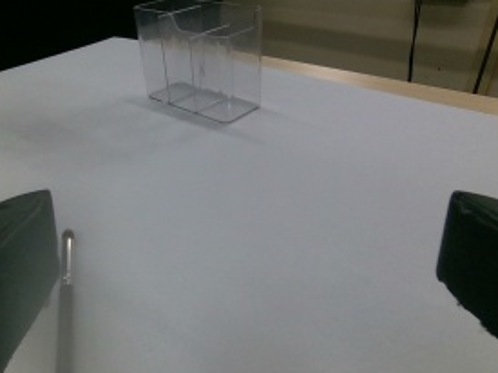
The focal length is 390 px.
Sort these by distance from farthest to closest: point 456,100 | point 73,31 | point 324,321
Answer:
point 73,31 → point 456,100 → point 324,321

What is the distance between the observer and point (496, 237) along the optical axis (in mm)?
78

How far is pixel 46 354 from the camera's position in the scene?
0.184 meters

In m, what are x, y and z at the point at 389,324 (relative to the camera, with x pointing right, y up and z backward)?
(0.069, -0.068, -0.202)

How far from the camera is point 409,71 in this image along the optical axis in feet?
4.682

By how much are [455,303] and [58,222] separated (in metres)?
0.248

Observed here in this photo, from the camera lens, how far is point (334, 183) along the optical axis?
0.992 feet

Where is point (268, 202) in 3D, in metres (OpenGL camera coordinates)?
(0.013, -0.011, -0.284)

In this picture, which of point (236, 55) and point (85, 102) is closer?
point (236, 55)

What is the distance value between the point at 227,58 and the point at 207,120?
0.225 feet

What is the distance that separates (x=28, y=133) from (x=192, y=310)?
0.285 meters

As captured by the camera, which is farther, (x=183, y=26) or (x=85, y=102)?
(x=85, y=102)

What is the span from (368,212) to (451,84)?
132.4 cm

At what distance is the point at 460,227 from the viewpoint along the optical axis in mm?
86

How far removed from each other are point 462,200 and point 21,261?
0.089 m

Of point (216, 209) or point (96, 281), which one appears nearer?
point (96, 281)

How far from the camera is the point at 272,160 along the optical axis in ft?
1.085

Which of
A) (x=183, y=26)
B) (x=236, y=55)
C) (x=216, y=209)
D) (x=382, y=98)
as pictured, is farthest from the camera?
(x=382, y=98)

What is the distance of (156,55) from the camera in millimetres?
401

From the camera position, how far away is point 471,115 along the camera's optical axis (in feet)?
1.306

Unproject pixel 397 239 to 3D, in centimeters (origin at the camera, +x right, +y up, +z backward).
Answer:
(9.1, -3.3, -25.3)

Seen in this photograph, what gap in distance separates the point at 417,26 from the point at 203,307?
1.415 metres

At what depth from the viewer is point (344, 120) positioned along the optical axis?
1.280ft
